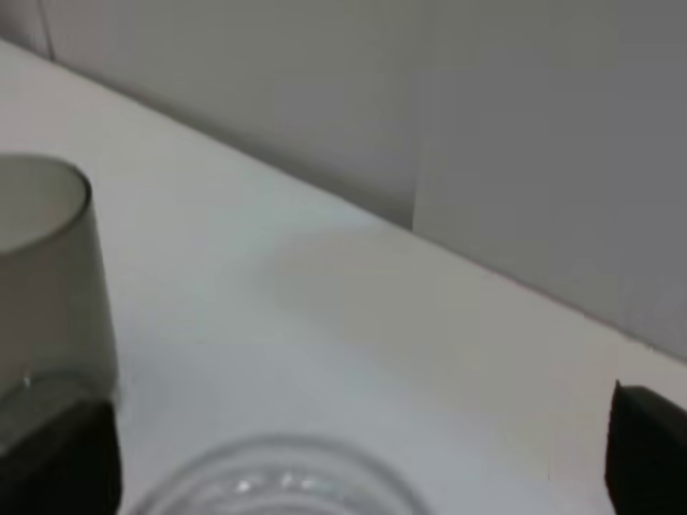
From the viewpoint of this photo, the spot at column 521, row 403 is 33.1 centimetres away.
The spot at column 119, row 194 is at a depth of 45.2 centimetres.
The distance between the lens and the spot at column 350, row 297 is 38.2 centimetres.
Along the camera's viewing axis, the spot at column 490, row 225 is 42.2 centimetres out.
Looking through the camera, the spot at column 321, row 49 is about 46.1 centimetres away.
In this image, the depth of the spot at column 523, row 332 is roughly 37.5 centimetres.
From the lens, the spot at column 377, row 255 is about 41.5 centimetres away.
